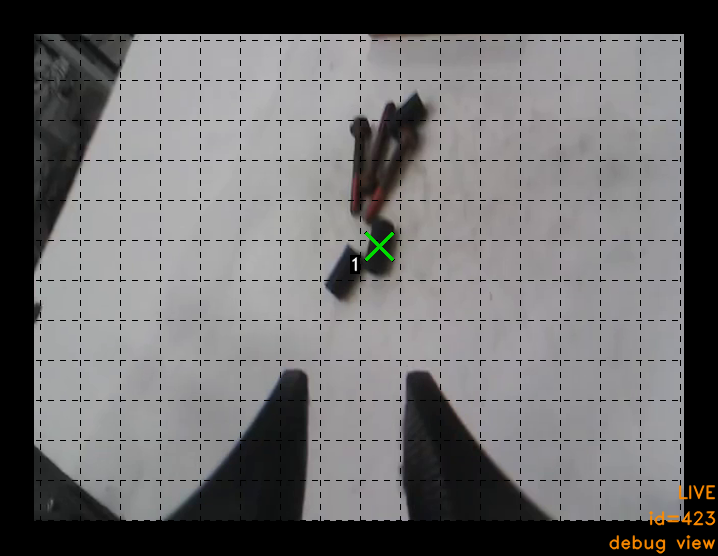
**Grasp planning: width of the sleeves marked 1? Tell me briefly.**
Maybe 1.7cm.

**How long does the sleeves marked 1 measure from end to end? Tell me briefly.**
Roughly 3.8cm.

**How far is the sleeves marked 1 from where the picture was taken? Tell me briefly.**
About 34.6cm from the camera.

